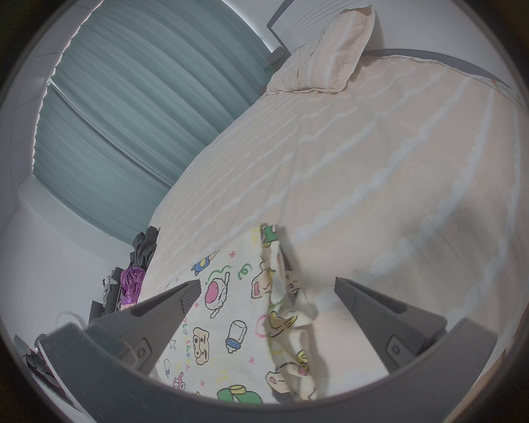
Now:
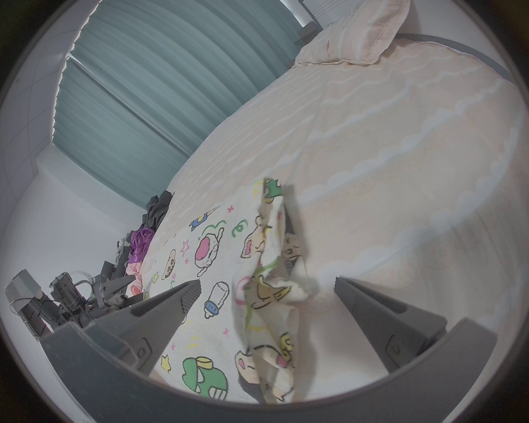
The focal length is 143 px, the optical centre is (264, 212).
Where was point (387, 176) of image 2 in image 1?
[361, 213]
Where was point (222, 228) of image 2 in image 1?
[228, 272]
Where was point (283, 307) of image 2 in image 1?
[294, 332]
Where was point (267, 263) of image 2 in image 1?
[277, 301]
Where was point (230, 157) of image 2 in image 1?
[217, 193]
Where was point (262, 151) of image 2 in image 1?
[249, 190]
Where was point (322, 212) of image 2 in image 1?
[312, 249]
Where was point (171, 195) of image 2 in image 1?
[157, 230]
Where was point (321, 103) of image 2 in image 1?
[297, 140]
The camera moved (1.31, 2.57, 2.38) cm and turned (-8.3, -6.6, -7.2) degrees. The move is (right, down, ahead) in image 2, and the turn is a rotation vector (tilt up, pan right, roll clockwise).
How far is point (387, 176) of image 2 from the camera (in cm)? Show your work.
Match in image 1: (361, 213)
Lens distortion: too large to triangulate
Depth ≈ 9.2 cm
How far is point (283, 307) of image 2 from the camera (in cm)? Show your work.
Match in image 1: (294, 332)
Lens distortion: too large to triangulate
Depth ≈ 8.7 cm
